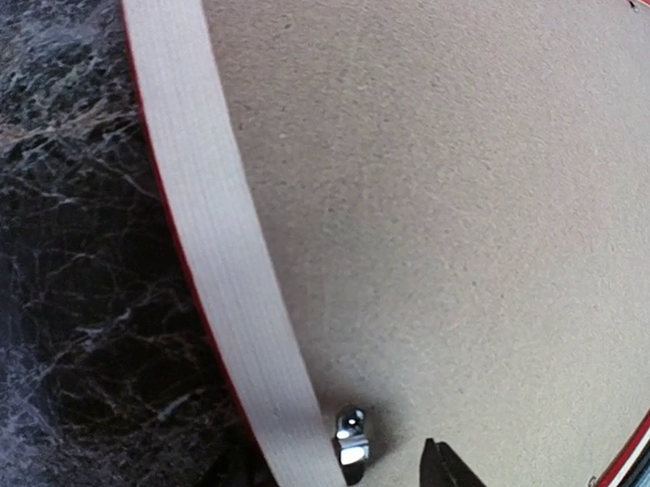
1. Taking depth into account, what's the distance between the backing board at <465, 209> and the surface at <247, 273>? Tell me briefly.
~6.9 cm
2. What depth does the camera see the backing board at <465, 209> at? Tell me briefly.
Somewhere near 11.5 cm.
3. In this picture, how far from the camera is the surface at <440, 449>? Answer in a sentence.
It's roughly 8.1 cm from the lens.
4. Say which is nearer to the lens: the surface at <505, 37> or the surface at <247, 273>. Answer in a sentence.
The closer one is the surface at <247, 273>.
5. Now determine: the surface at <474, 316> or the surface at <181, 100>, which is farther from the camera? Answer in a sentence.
The surface at <474, 316> is more distant.
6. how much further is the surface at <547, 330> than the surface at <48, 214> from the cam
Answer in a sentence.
The surface at <547, 330> is farther by 6.4 cm.
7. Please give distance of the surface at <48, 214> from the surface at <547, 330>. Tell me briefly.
About 16.7 cm apart.
